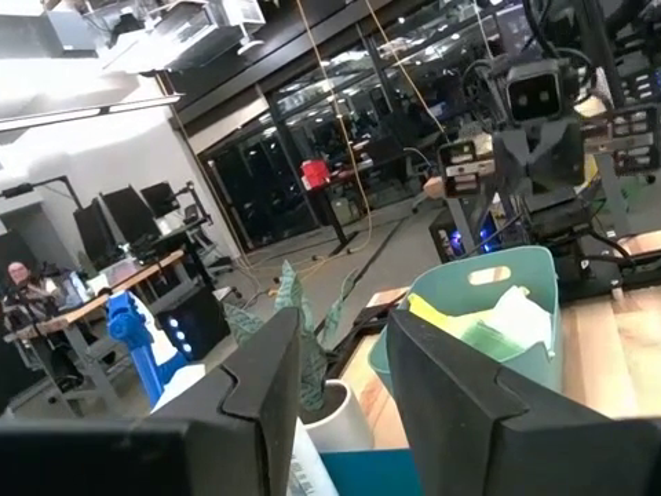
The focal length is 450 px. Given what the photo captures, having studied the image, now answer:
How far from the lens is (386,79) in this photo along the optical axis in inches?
182.17

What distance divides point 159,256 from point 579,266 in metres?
3.89

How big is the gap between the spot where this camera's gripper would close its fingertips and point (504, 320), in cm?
44.4

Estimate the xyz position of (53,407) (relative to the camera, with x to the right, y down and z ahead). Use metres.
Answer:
(-2.502, 1.435, 3.847)

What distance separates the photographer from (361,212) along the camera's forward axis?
16.516 feet

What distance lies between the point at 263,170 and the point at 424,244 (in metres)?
2.41

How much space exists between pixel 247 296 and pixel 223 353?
3.631 feet

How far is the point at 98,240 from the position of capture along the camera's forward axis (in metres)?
3.78

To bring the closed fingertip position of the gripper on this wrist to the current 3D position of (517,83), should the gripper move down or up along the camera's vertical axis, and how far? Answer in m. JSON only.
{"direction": "up", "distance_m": 0.175}

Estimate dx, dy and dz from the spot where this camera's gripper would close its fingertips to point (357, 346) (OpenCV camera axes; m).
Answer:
(0.045, 0.163, 0.724)

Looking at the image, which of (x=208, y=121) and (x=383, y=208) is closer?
(x=383, y=208)

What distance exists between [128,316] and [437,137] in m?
4.49

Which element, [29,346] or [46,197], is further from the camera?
[46,197]

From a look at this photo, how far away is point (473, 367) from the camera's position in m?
0.07

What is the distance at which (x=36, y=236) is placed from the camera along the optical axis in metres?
4.01

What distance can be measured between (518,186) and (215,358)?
346.1 centimetres

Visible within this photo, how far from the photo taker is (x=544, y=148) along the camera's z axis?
0.39m

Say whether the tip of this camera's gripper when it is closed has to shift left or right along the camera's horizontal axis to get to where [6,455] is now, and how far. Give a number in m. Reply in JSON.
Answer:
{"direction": "left", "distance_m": 0.030}

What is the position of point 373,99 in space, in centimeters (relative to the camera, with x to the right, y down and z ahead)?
(45.1, -156.0, 474.2)

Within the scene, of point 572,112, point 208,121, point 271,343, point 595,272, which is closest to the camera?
point 271,343

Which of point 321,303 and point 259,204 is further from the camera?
point 259,204

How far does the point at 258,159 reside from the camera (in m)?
5.39

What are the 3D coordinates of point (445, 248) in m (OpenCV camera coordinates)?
(0.650, 0.005, 2.576)

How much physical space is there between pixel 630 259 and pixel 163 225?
13.740 feet

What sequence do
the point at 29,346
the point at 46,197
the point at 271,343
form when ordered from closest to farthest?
1. the point at 271,343
2. the point at 29,346
3. the point at 46,197

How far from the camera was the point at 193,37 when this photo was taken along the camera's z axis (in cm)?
437.1

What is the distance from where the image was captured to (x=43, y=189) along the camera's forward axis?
4089 millimetres
